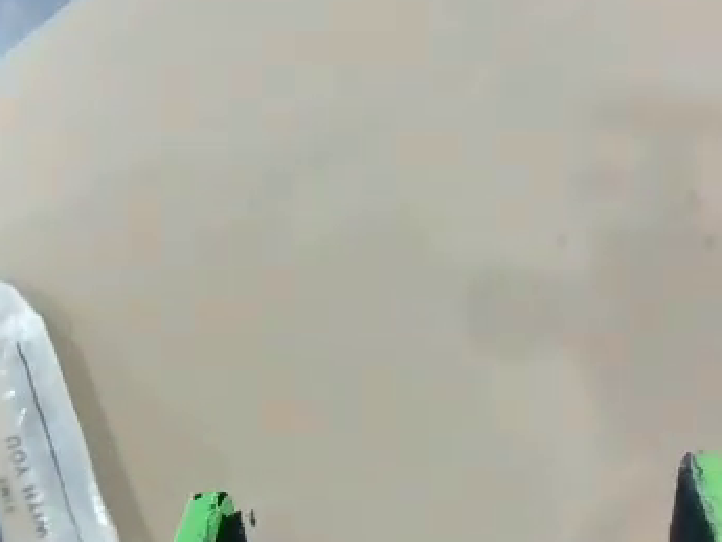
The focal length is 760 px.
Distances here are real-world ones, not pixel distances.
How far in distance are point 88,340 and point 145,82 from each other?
0.195 metres

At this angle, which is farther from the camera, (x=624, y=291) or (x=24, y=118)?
(x=24, y=118)

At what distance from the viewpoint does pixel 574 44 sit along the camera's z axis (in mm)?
419

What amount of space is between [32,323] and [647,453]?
0.427 meters

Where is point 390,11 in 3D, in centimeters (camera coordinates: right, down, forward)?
(1.9, -16.2, 45.9)

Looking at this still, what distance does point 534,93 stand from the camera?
0.428 meters

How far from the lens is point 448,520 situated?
445 millimetres

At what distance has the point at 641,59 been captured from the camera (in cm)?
40.6

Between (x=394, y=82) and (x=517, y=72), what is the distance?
76 mm

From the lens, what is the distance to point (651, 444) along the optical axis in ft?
1.326

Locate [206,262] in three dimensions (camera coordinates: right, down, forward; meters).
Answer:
(-0.104, -0.006, 0.506)

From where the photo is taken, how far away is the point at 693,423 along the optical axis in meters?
0.396

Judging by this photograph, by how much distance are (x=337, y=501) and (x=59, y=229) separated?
0.294 meters

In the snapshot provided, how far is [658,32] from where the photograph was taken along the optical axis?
0.402 metres

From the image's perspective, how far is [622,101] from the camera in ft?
1.346

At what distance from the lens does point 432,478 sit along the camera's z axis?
1.474 ft

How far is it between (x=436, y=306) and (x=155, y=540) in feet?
0.897

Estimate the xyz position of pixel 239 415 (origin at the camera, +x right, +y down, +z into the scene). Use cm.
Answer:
(-8.0, 9.6, 49.7)

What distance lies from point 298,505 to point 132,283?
19.5 cm
